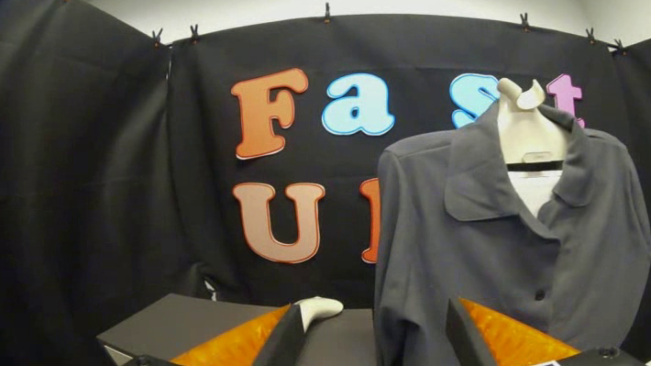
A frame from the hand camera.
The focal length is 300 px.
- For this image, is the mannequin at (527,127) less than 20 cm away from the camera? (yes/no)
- No.
